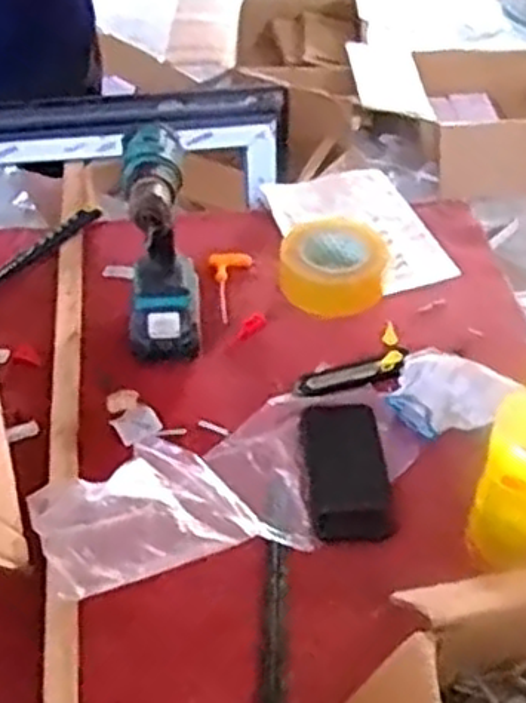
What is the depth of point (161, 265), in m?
0.91
